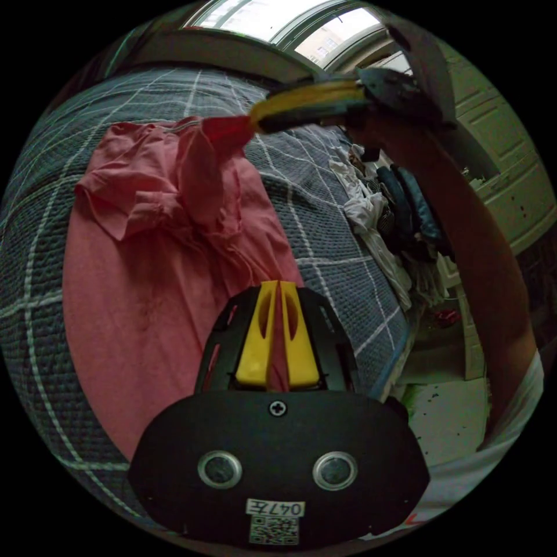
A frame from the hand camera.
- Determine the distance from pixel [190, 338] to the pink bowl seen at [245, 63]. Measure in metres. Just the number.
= Not in frame.
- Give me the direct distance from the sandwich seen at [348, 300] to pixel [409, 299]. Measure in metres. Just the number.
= Not in this picture.
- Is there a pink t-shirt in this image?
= Yes.
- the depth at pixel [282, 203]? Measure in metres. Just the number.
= 0.245
